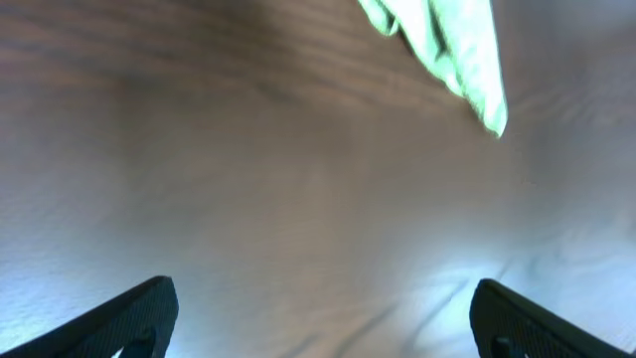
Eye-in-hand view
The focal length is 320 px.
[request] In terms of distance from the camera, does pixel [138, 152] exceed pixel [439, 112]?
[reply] No.
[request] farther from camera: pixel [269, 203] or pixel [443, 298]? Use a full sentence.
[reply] Measured from the camera, the farther of pixel [269, 203] and pixel [443, 298] is pixel [443, 298].
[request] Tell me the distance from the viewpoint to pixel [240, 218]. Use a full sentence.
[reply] Pixel [240, 218] has a depth from the camera of 0.219 m.
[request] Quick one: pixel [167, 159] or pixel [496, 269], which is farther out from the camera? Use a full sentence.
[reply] Seen from the camera, of pixel [496, 269] and pixel [167, 159] the further one is pixel [496, 269].
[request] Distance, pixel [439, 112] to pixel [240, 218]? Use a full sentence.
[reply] The distance separating pixel [439, 112] and pixel [240, 218] is roughly 0.225 m.
